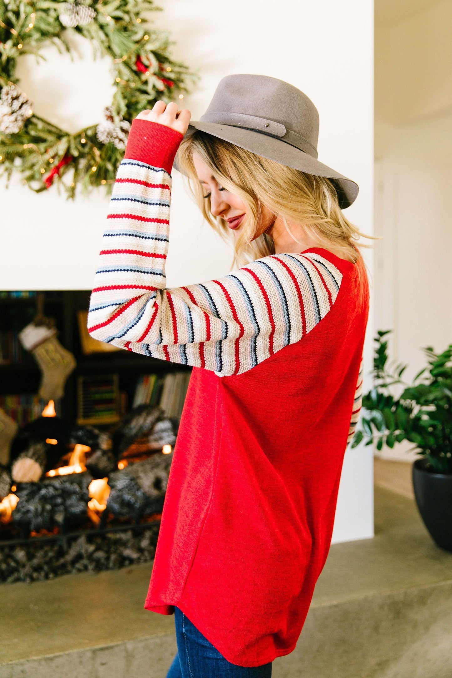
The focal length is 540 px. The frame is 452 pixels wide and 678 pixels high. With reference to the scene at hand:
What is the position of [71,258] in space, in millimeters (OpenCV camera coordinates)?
(-482, -250, 1683)

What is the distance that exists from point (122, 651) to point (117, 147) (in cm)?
136

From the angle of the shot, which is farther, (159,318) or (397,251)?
(397,251)

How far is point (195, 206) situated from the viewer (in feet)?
5.81

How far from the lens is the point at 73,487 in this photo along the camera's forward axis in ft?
5.80

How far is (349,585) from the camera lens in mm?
1623

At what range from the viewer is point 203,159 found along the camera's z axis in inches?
31.5

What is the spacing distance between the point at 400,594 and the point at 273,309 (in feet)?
4.31

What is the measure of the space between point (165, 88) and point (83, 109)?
254 millimetres

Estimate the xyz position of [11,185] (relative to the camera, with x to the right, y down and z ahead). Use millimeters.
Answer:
(-633, -453, 1599)

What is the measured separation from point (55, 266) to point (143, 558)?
98 cm

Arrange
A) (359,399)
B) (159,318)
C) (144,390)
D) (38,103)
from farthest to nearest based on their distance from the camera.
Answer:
(144,390) → (38,103) → (359,399) → (159,318)

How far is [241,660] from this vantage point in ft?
2.45

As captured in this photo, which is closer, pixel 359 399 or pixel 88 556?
pixel 359 399

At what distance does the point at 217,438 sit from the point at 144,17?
1.43m

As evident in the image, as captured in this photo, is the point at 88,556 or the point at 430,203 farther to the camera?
the point at 430,203

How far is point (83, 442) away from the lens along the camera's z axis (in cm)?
182

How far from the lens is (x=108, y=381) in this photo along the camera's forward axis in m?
1.84

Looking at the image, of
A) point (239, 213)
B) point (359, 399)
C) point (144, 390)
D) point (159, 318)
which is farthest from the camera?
point (144, 390)

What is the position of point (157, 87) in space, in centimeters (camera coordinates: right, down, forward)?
(-20, -74, 159)

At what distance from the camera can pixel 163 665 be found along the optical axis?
4.48ft

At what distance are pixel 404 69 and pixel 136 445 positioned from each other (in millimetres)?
2859

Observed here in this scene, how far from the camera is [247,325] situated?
638 mm
